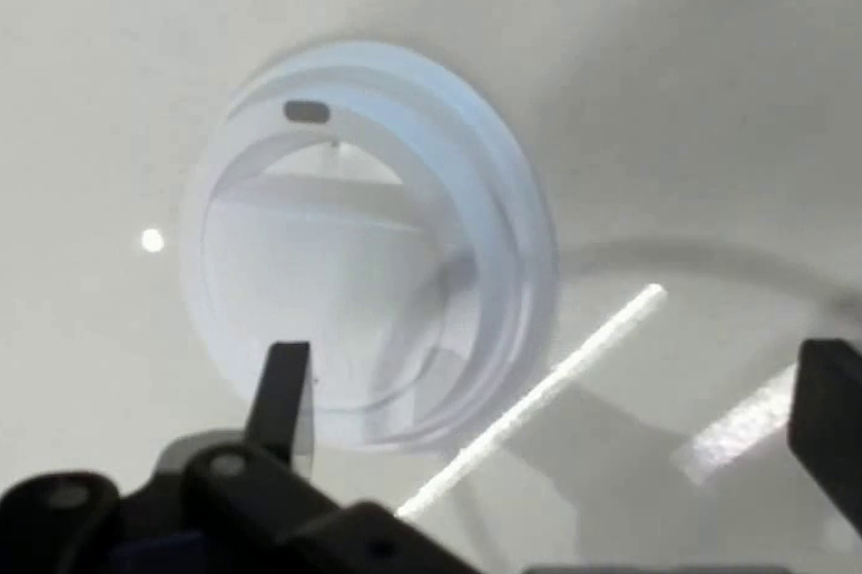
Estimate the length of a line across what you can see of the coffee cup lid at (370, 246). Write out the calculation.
True size ≈ 8.7 cm
Edge pixels: (208, 154), (546, 347)
Apparent size = √((546 - 208)² + (347 - 154)²) = 389 px
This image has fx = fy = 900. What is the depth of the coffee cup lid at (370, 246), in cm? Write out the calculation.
Depth = focal length × true size / apparent size = 900 × 8.7 / 389 = 20.1 cm
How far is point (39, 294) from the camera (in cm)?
25.9
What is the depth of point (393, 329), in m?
0.20
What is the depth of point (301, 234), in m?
0.20
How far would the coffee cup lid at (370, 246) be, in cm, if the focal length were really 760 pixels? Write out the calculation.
Depth = focal length × true size / apparent size = 760 × 8.7 / 389 = 17.0 cm
